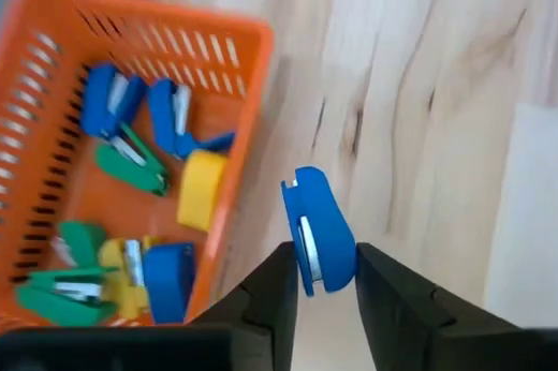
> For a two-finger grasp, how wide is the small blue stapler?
17 millimeters.
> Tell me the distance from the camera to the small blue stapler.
107 millimeters.
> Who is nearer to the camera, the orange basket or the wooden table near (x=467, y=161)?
The orange basket.
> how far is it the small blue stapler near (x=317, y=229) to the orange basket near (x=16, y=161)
146 millimeters.
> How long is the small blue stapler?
42 millimeters.
